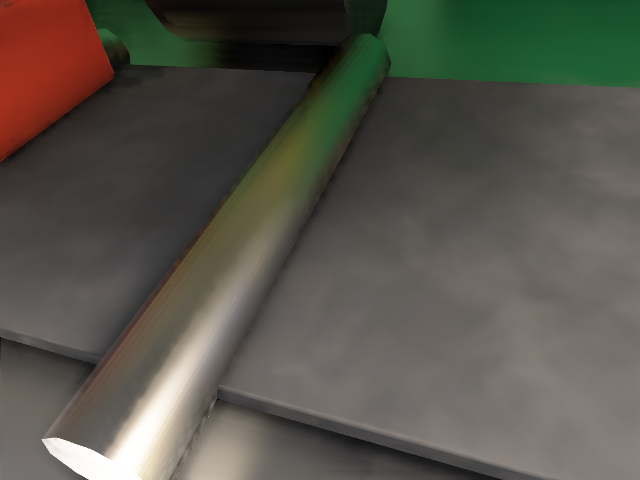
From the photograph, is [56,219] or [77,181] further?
[77,181]

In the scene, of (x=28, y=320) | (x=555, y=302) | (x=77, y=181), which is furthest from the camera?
(x=77, y=181)

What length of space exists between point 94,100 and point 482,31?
423mm

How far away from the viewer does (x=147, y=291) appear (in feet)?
0.93

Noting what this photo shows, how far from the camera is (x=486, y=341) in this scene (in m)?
0.24

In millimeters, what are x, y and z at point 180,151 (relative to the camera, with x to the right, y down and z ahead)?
(-111, -70, 395)

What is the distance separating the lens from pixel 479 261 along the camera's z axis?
27.4 centimetres

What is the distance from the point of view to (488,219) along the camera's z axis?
29.8cm

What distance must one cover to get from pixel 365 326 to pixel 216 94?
303mm

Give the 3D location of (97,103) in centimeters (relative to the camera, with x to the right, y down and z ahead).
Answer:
(-21.4, -13.1, 47.7)

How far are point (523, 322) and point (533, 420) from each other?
0.167 ft

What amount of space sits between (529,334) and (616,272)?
0.07 metres

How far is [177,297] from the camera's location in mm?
238

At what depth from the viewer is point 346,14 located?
0.47m

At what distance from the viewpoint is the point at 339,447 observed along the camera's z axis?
0.756 ft

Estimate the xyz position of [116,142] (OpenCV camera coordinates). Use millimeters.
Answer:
(-171, -82, 417)

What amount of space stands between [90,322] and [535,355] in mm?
229

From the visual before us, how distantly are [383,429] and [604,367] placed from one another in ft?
0.34

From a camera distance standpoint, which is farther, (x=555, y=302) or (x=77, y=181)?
(x=77, y=181)

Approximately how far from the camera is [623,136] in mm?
344

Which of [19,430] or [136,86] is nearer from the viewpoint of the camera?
[19,430]

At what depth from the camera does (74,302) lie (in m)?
0.28

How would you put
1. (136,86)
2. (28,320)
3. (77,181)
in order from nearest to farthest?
(28,320) → (77,181) → (136,86)
